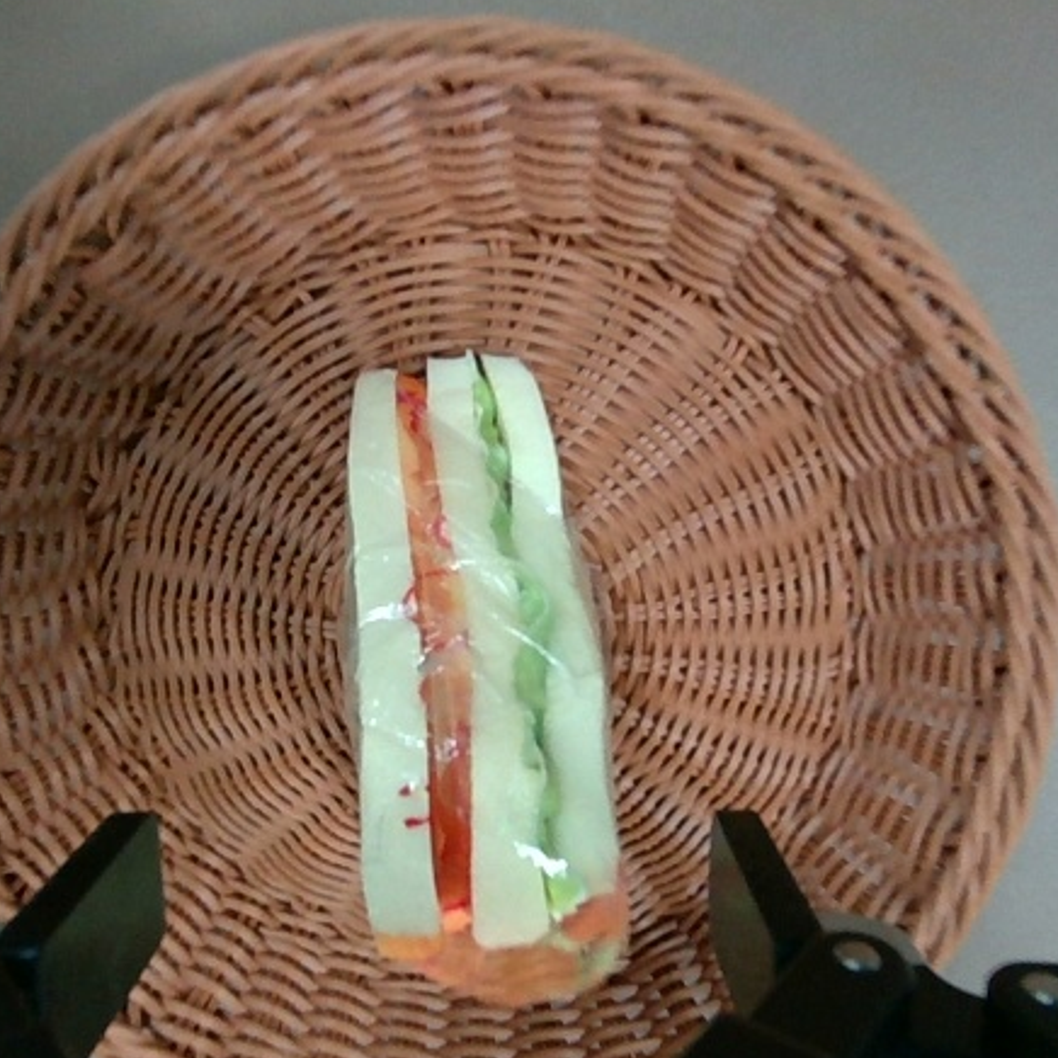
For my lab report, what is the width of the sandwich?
53 mm

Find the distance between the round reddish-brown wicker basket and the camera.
Around 261 mm.

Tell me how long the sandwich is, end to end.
Maybe 147 mm.

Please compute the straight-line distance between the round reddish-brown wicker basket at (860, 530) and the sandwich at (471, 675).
Straight line: 125 mm.

